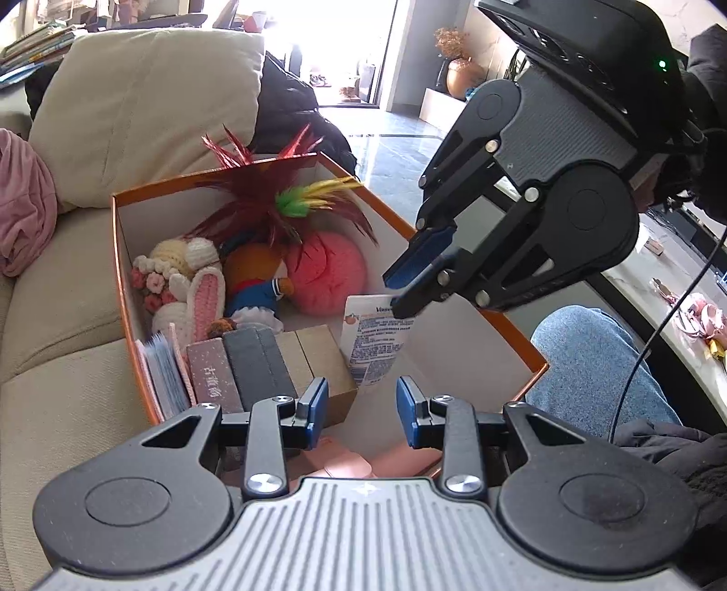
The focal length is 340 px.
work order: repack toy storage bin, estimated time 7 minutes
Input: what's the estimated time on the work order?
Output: 7 minutes
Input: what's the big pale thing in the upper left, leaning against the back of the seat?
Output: it's a cream-coloured cushion.
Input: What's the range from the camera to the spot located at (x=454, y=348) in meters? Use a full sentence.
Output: Measured from the camera, the spot located at (x=454, y=348) is 0.267 metres away.
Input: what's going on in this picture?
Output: a black gripper is holding a white printed packet over an open box of soft toys and small boxes on a sofa.
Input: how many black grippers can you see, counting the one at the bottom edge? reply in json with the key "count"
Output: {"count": 2}
